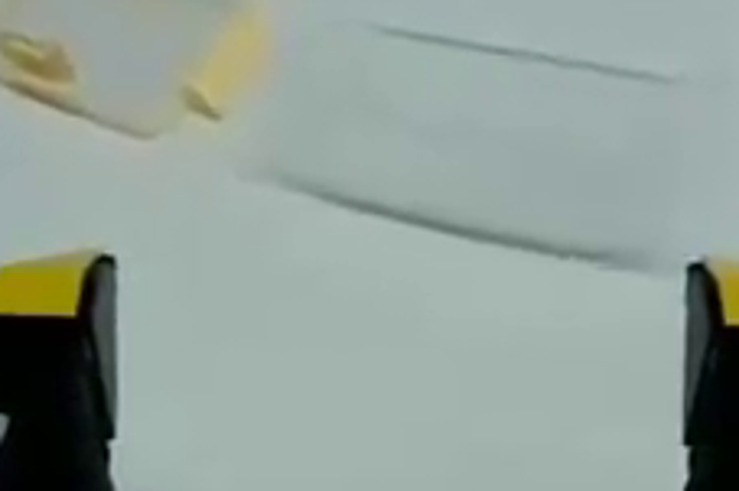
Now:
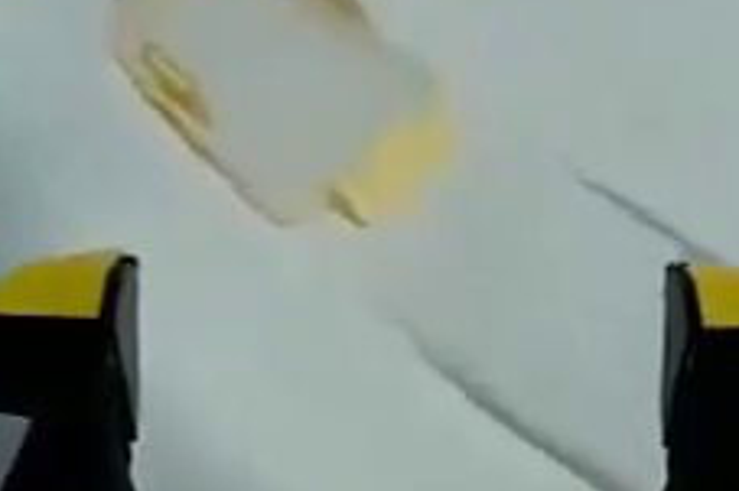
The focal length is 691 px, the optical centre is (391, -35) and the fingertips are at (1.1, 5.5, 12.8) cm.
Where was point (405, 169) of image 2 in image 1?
[240, 67]
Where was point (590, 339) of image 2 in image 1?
[438, 140]
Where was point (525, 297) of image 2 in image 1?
[370, 125]
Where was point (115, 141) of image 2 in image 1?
out of view
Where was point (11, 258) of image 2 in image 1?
out of view
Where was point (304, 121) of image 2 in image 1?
[147, 59]
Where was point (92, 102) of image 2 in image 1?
out of view
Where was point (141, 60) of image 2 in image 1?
out of view
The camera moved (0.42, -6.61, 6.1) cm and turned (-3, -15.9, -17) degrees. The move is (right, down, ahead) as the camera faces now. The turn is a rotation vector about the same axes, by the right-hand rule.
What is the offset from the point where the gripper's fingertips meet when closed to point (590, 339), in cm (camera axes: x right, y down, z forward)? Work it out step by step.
Match in image 1: (438, 140)
Lens distortion: too large to triangulate
Depth ≈ 22.5 cm
Right of the camera ≈ 7.5 cm
Down from the camera ≈ 14.1 cm
From the fingertips = (right, down, depth) - fingertips = (7.5, 14.1, 22.5) - (1.1, 5.5, 12.8) = (6.4, 8.6, 9.7) cm
Between the fingers? no
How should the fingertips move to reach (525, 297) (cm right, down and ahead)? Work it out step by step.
Match in image 1: (370, 125)
Lens distortion: too large to triangulate
Depth ≈ 24.1 cm
Right of the camera ≈ 5.2 cm
Down from the camera ≈ 12.8 cm
From the fingertips = (right, down, depth) - fingertips = (5.2, 12.8, 24.1) - (1.1, 5.5, 12.8) = (4.1, 7.3, 11.3) cm
Between the fingers? no
